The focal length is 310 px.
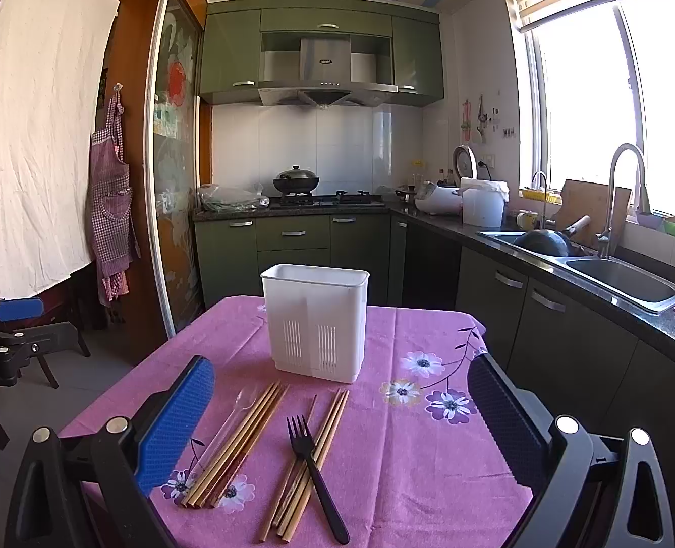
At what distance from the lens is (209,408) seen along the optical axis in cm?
37.6

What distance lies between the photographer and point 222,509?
22.8 cm

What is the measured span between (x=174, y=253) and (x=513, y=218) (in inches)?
72.42

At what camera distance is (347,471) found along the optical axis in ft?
0.944

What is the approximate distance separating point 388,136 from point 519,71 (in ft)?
4.178

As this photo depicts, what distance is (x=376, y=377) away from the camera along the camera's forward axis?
0.454m

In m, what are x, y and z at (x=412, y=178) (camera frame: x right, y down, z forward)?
(0.613, -0.778, 2.397)

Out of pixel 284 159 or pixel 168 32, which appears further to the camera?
pixel 284 159

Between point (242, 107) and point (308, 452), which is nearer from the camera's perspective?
point (308, 452)

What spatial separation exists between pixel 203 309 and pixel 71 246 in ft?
3.753

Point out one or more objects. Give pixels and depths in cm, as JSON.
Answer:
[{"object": "holder", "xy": [316, 323], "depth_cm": 41.7}, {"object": "spoon", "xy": [234, 418], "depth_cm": 36.0}, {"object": "fork", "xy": [316, 477], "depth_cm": 27.1}]

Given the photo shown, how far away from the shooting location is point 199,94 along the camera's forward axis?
1.709 metres

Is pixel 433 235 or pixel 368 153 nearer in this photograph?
pixel 433 235

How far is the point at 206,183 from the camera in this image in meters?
2.127

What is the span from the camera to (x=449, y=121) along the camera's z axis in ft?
6.465

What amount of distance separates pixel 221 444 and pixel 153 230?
1241mm

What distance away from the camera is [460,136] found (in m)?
1.945

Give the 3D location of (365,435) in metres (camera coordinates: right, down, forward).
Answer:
(0.034, 0.196, 0.340)
